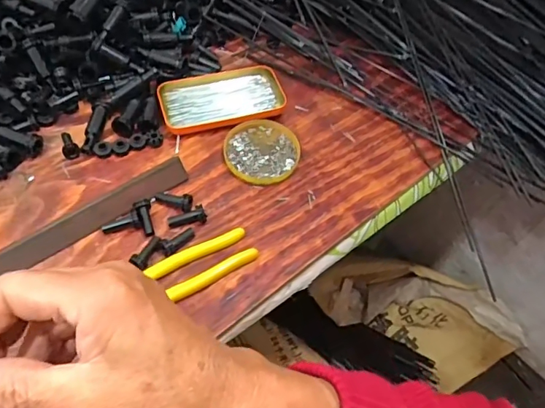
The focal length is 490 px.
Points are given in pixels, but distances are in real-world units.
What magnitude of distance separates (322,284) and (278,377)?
36.39 inches

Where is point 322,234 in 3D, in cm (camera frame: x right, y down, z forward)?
(5.1, 3.2, 50.7)

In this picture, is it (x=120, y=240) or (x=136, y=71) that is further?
(x=136, y=71)

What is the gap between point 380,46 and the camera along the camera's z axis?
64.1 centimetres

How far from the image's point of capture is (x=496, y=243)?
3.584 feet

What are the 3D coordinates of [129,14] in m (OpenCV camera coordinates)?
(-0.182, -0.242, 0.619)

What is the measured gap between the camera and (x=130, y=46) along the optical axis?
1.953 ft

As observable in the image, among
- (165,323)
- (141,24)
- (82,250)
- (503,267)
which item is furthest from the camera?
(503,267)

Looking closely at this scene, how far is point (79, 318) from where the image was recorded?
200mm

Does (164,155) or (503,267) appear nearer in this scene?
(164,155)

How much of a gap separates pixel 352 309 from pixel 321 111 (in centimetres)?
71.8

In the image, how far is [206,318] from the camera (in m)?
0.445

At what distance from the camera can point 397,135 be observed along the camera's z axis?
1.957ft

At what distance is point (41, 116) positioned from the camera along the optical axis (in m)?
0.545

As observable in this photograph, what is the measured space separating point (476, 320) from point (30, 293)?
1.118 meters

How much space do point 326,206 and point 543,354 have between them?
0.895 m

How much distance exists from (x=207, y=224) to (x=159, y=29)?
280 millimetres

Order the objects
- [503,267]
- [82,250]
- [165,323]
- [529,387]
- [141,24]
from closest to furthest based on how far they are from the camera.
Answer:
[165,323]
[82,250]
[141,24]
[503,267]
[529,387]

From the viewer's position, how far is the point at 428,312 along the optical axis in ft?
3.904

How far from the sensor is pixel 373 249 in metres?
1.384

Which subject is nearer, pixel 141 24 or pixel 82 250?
pixel 82 250

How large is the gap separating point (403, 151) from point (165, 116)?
0.278m

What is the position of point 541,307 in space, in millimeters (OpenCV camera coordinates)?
(561, 218, 1076)
